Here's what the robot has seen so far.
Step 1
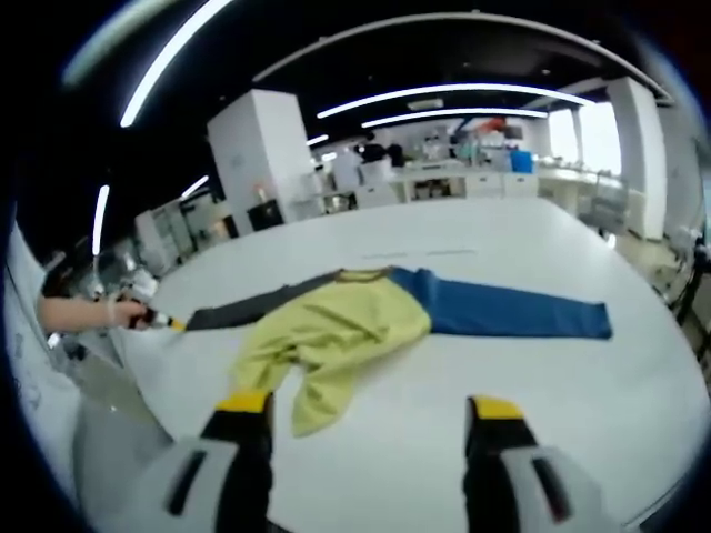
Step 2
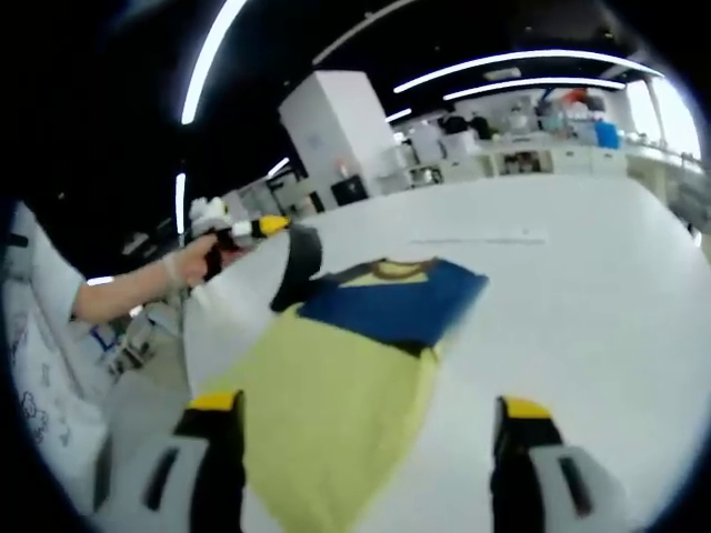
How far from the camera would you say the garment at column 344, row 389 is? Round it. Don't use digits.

twenty-five centimetres

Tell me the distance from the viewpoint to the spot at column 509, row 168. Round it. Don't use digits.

three hundred fifty-four centimetres

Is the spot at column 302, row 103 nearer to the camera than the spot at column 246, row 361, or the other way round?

the spot at column 246, row 361

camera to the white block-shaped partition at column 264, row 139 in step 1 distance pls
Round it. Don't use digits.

two hundred twenty-five centimetres

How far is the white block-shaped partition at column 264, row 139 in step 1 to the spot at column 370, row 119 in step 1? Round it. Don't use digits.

four hundred twenty-nine centimetres

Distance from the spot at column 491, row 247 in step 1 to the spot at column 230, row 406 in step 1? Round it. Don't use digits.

fifty-eight centimetres

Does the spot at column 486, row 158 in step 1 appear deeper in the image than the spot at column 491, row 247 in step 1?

yes

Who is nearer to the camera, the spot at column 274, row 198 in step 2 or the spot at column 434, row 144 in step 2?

the spot at column 434, row 144 in step 2

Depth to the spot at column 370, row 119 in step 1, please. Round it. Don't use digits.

five hundred nineteen centimetres

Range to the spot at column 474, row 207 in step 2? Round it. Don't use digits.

fifty-eight centimetres

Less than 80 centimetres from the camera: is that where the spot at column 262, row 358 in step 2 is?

yes

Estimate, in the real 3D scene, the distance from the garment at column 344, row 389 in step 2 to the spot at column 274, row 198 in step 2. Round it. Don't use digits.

six hundred seventy centimetres

